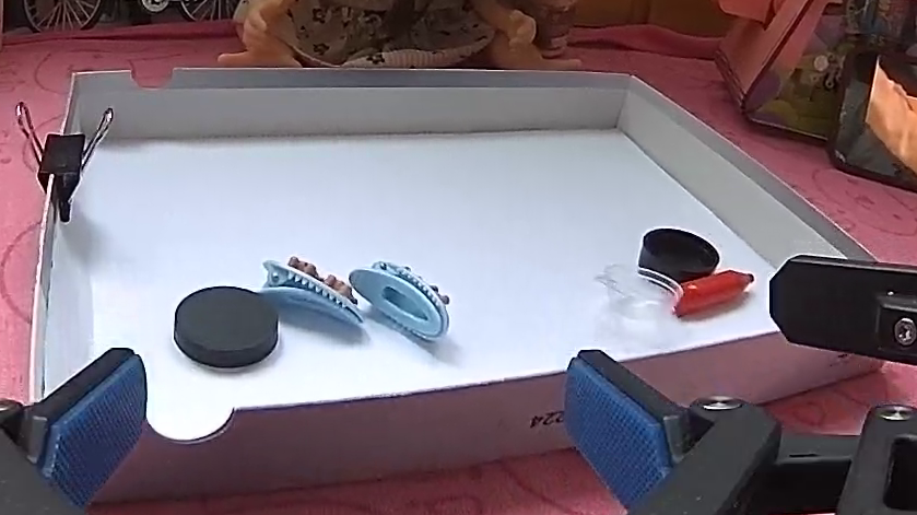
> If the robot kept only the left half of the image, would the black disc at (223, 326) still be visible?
yes
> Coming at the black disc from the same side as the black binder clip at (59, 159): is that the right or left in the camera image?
left
